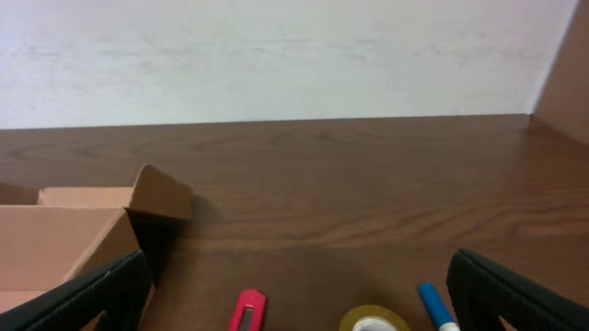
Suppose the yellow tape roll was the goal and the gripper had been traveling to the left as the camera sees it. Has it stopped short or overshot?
Overshot.
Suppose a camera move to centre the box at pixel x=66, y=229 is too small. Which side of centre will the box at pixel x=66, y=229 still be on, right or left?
Left.
